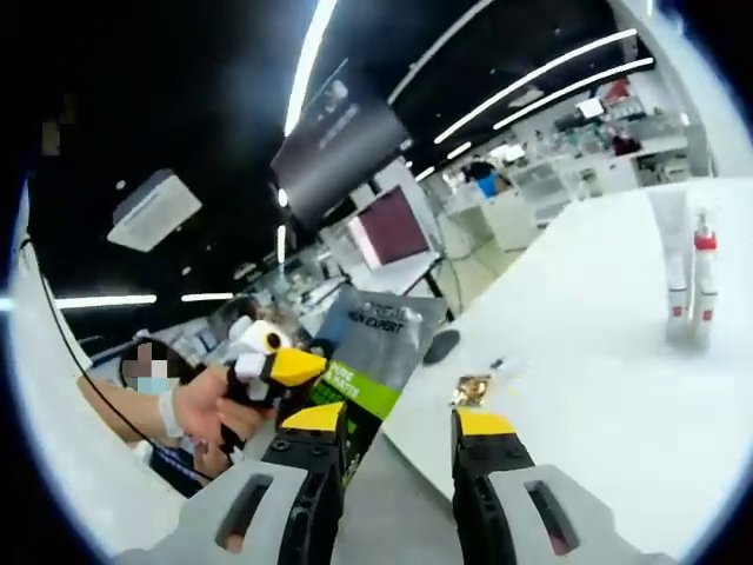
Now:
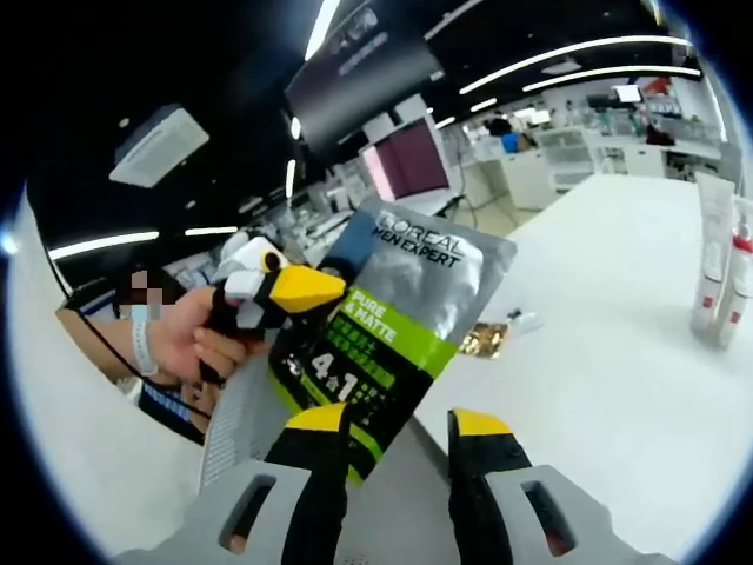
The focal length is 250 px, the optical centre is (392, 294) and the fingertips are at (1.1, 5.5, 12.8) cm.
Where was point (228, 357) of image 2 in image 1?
[248, 421]
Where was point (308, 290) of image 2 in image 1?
[299, 368]
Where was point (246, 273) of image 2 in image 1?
[252, 355]
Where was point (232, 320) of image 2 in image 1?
[245, 394]
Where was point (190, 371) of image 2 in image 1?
[212, 434]
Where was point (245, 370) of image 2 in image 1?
[260, 433]
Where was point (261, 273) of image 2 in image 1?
[263, 355]
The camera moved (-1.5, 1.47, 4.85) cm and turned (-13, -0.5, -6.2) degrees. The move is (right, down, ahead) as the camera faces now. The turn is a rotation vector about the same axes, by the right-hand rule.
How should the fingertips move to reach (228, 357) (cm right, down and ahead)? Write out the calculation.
In image 1: (248, 421)
Lens distortion: too large to triangulate
Depth ≈ 18.6 cm
Right of the camera ≈ -14.9 cm
Down from the camera ≈ 5.7 cm
From the fingertips = (right, down, depth) - fingertips = (-14.9, 5.7, 18.6) - (1.1, 5.5, 12.8) = (-16.0, 0.2, 5.8) cm
Between the fingers? no
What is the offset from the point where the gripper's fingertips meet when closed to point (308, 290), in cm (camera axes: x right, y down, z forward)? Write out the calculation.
In image 1: (299, 368)
Lens distortion: too large to triangulate
Depth ≈ 14.8 cm
Right of the camera ≈ -5.2 cm
Down from the camera ≈ -0.3 cm
From the fingertips = (right, down, depth) - fingertips = (-5.2, -0.3, 14.8) - (1.1, 5.5, 12.8) = (-6.3, -5.8, 2.0) cm
Between the fingers? no
